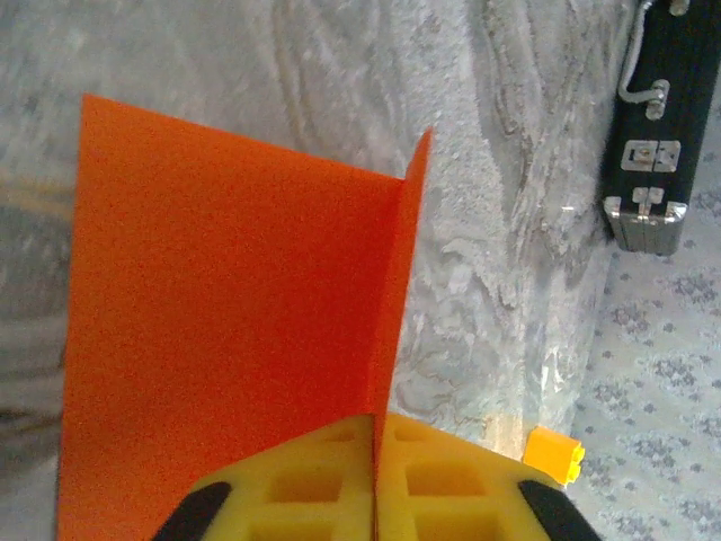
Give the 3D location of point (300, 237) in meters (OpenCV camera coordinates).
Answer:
(-0.017, -0.009, 0.117)

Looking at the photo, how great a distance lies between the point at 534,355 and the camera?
0.352m

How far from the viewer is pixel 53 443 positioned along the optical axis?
82 mm

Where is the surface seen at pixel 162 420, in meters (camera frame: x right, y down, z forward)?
(-0.045, 0.033, 0.098)

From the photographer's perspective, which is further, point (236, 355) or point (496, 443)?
point (496, 443)

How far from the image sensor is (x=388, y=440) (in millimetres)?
76

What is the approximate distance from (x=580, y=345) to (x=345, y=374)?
0.457 meters

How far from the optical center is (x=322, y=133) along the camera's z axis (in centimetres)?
12.1

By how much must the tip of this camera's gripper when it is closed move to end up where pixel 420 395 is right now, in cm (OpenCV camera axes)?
(2.4, 2.2, 10.9)

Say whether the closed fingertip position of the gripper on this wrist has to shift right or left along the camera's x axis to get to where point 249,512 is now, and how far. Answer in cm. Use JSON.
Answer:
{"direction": "left", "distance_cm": 1.6}

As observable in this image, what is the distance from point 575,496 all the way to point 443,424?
56.3 cm

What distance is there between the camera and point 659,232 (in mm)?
419

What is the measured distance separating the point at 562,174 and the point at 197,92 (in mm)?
286

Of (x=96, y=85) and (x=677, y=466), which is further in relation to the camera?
(x=677, y=466)

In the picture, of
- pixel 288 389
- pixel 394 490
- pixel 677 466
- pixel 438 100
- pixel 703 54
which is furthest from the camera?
pixel 677 466

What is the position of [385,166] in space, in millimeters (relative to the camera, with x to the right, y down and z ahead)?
(7, -35, 146)

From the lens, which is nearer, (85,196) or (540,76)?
(85,196)

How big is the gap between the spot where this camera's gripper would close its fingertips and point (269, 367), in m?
0.037

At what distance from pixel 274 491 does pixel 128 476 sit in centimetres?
4.8

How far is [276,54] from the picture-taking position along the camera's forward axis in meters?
0.104

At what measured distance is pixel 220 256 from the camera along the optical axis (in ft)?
0.328

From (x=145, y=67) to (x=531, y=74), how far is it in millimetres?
207

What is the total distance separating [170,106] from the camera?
3.41 inches

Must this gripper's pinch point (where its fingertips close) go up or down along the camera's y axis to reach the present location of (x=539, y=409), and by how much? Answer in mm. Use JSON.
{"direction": "down", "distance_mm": 93}

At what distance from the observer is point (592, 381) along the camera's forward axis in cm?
64.8

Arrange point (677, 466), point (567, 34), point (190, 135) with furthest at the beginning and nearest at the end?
1. point (677, 466)
2. point (567, 34)
3. point (190, 135)

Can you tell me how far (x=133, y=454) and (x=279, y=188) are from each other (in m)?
0.068
